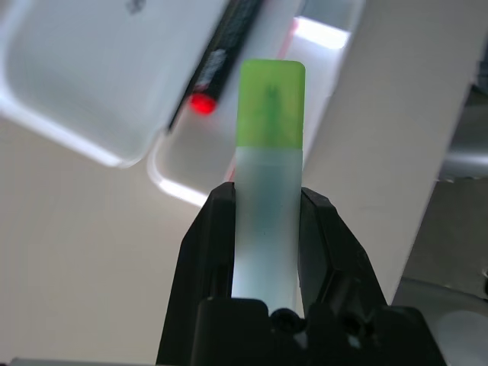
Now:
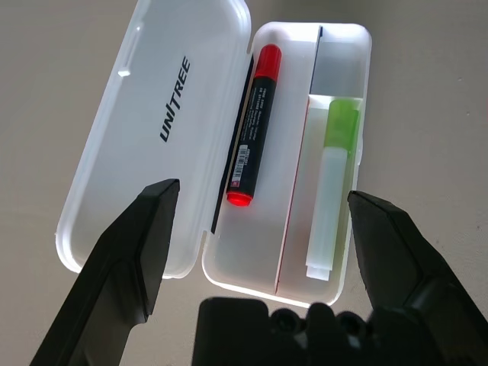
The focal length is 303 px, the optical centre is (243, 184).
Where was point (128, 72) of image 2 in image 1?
out of view
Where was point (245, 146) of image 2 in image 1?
[223, 51]
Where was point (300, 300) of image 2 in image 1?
hidden
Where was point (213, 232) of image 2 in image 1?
[169, 131]
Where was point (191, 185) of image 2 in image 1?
[156, 75]
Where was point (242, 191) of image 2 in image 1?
[209, 95]
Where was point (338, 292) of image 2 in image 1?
hidden
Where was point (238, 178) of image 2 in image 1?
[208, 82]
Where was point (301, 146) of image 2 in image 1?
hidden
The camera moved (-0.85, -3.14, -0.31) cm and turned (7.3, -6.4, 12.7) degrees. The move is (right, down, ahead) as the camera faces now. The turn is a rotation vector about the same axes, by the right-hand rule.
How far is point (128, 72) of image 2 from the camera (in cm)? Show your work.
In image 1: out of view, so can't triangulate
Depth by eye ≈ 14.0 cm
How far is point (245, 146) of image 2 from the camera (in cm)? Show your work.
In image 1: (223, 51)
Lens distortion: small
Corrected for the turn = (223, 51) rotated by (-7.3, 6.4, -12.7) degrees = (234, 99)
Disparity in y = 99 - 146 = -47 px
Pixels from centre = 99 - 184 = -85 px
Depth = (focal length · move down - pixels from centre · move ahead) / disparity = (303 · (-3.14) - (-85) · (-0.31)) / (-47) = (-951.42 - 26.35) / (-47) = -977.77 / (-47) = 20.8 cm
